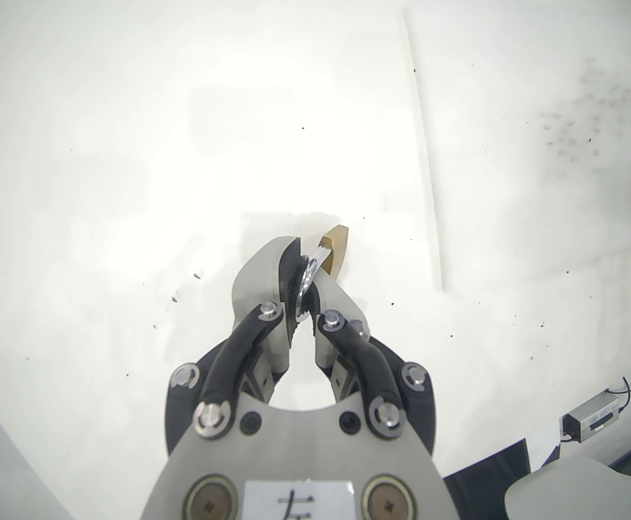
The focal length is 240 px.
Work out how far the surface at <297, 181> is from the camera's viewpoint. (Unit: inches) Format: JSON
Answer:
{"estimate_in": 6.3}
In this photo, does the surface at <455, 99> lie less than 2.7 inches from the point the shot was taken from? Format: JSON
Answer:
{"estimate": false}
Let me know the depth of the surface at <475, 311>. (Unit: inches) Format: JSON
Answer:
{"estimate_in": 7.2}
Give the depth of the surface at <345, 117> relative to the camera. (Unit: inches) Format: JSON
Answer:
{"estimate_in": 6.1}
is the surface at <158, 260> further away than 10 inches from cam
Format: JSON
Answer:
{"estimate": false}
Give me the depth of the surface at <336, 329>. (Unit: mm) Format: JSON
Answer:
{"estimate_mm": 83}
